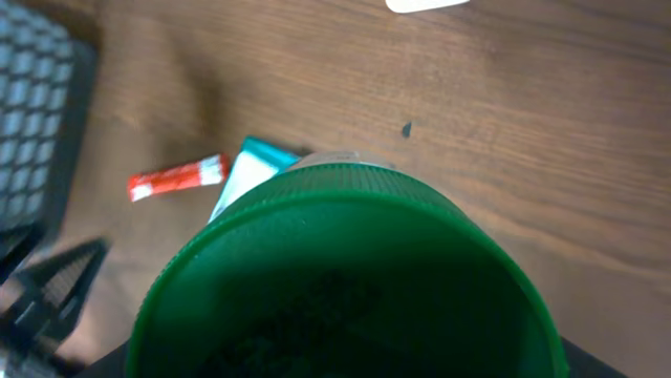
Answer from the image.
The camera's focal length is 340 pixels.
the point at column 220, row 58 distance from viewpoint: 16.6in
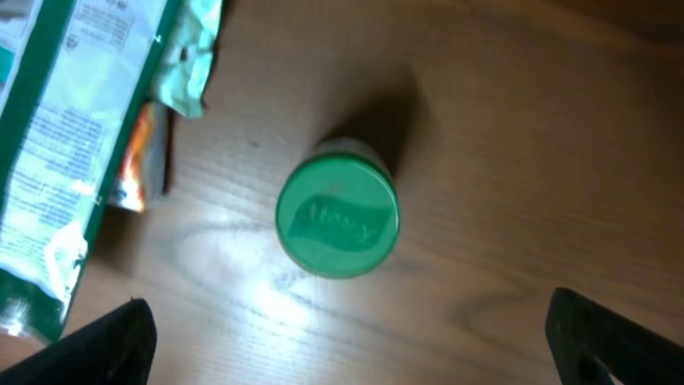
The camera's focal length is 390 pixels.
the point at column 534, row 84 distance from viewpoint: 10.2in
